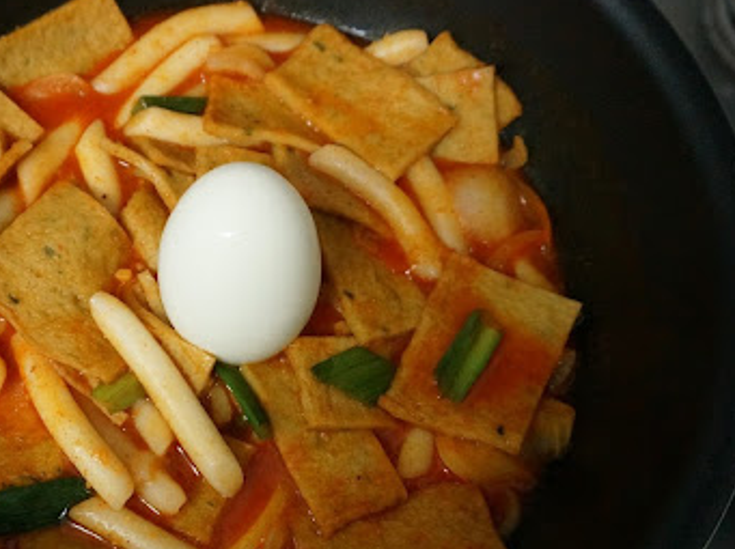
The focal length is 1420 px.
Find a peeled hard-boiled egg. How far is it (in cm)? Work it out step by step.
Position in the image: (240, 263)
Edges: (236, 362), (242, 162)
Apparent size = sqrt((242 - 236)^2 + (362 - 162)^2) = 200 px
Actual size ≈ 5.4 cm
Distance = focal length * actual size / apparent size = 1420 * 5.4 / 200 = 38.3 cm
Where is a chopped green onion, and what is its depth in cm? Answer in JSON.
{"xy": [31, 507], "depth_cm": 38.2}
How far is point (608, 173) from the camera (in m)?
0.407
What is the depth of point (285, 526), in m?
0.391
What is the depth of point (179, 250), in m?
0.385
